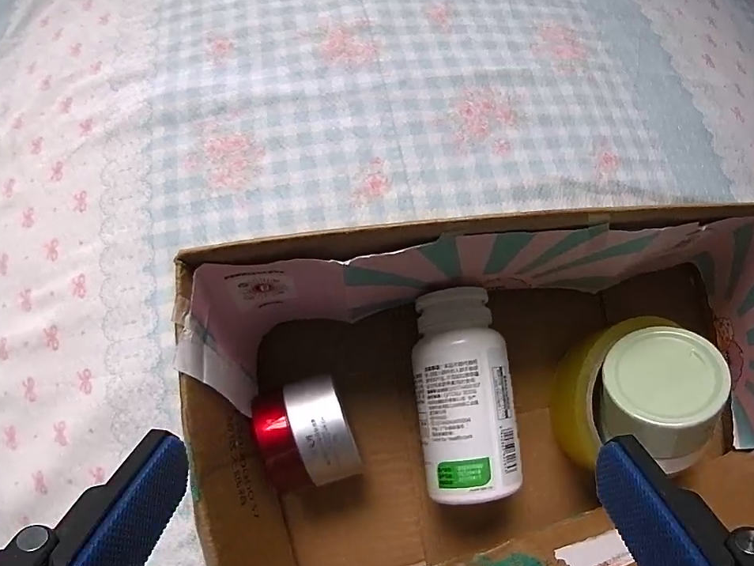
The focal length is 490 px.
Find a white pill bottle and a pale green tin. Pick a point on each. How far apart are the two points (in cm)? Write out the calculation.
White pill bottle: pixel (464, 400), depth ≈ 22.1 cm
Pale green tin: pixel (663, 387), depth ≈ 20.6 cm
Difference in the image plane ≈ 9.7 cm
Depth difference = 22.1 - 20.6 = 1.5 cm
Total distance = √(difference in the image plane² + depth difference²) = √(9.7² + 1.5²) = 9.8 cm
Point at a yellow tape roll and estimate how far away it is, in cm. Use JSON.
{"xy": [575, 400], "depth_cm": 23.5}
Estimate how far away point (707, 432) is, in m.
0.193
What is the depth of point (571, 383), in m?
0.244
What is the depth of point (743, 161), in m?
0.322
